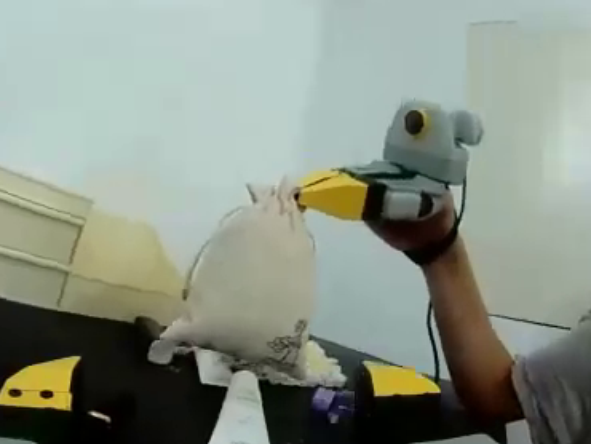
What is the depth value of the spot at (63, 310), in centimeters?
approx. 33.5 cm

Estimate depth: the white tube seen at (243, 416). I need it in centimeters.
approx. 23.3 cm

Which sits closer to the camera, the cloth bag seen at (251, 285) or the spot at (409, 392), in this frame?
the spot at (409, 392)

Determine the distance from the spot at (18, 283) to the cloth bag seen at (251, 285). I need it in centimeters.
approx. 29.8 cm

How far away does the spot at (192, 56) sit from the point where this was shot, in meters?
approx. 0.682 m

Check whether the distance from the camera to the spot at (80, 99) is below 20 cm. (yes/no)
no

